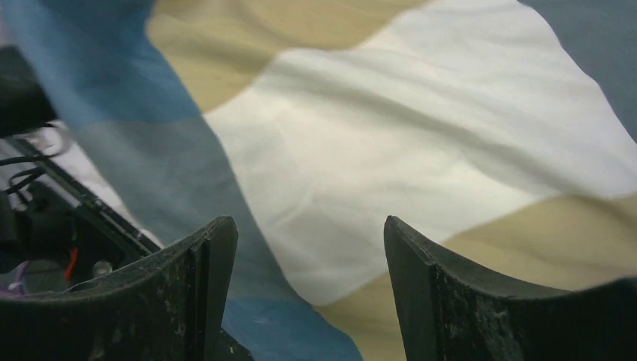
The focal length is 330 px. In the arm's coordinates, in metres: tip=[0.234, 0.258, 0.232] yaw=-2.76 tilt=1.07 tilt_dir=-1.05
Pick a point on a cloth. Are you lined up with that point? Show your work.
Cloth: pixel (360, 134)
Where the gripper would land, going straight down: (323, 226)
Gap right in the image ≈ 0.020 m
Gap up in the image ≈ 0.050 m
Image right, in the arm's axes = (cos(yaw), sin(yaw)) = (cos(-2.76), sin(-2.76)) = (-0.928, -0.372)
Image up, in the arm's axes = (-sin(yaw), cos(yaw)) = (0.372, -0.928)
Move = gap right × image right + gap up × image up = 0.020 × (-0.928, -0.372) + 0.050 × (0.372, -0.928) = (0.000, -0.054) m
New position = tip + move = (0.234, 0.258) + (0.000, -0.054) = (0.234, 0.204) m
Length of the move = √(0.000² + (-0.054)²) = 0.054 m
Lined up (within 0.02 m)? 0.054 ≥ 0.02, so no
